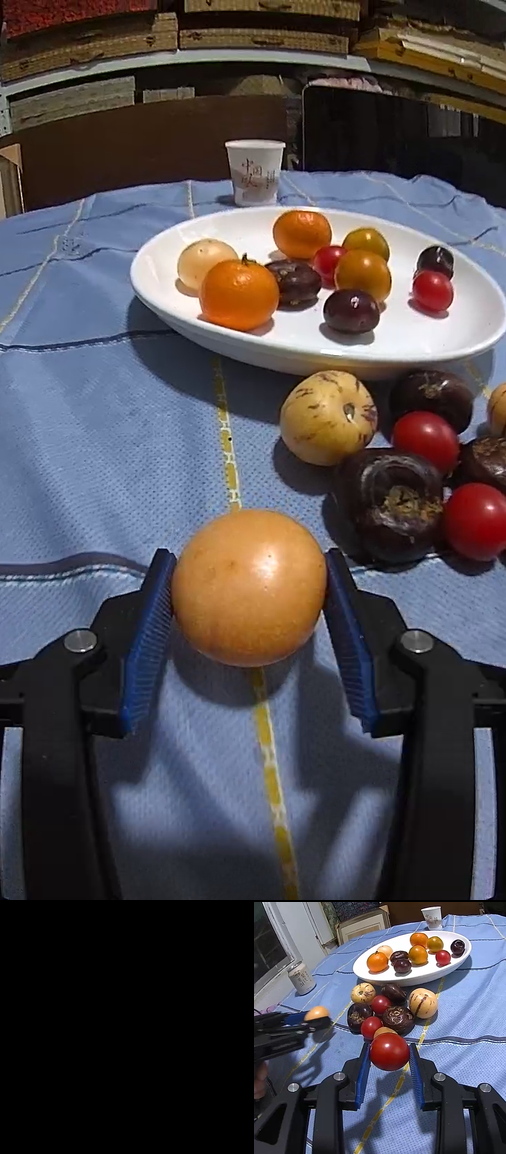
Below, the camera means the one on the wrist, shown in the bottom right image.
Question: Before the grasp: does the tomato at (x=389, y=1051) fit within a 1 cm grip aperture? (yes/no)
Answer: No

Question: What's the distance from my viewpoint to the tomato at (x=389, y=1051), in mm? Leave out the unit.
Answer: 106

